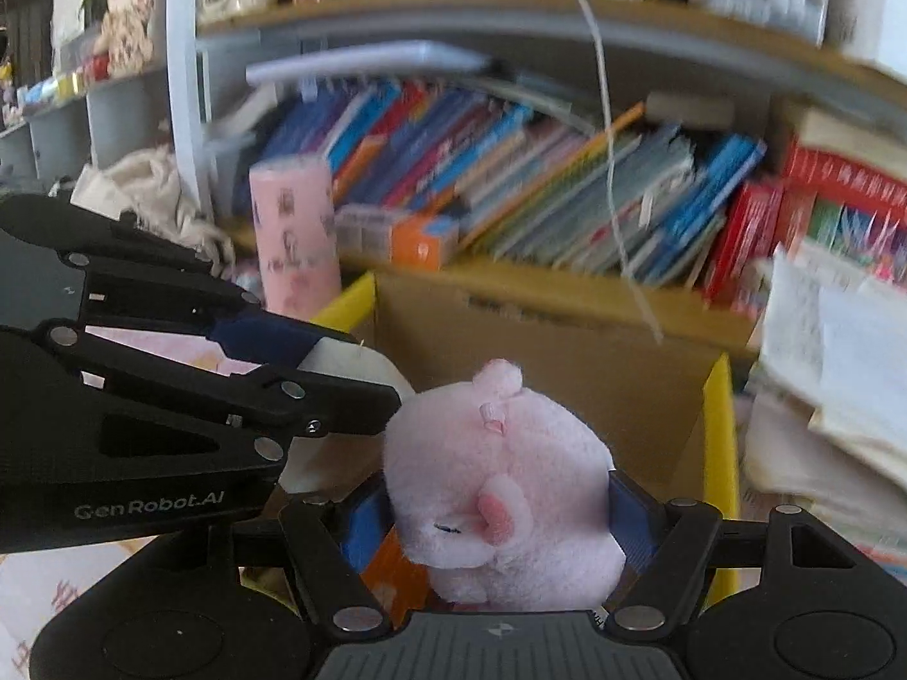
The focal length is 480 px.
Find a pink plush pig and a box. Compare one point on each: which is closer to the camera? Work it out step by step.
Pink plush pig: pixel (493, 475), depth ≈ 10.9 cm
Box: pixel (658, 402), depth ≈ 29.5 cm
Depths: 10.9 < 29.5
Closer to the camera: pink plush pig
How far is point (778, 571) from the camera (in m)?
0.061
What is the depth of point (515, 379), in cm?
12.5
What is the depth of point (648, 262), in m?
0.487
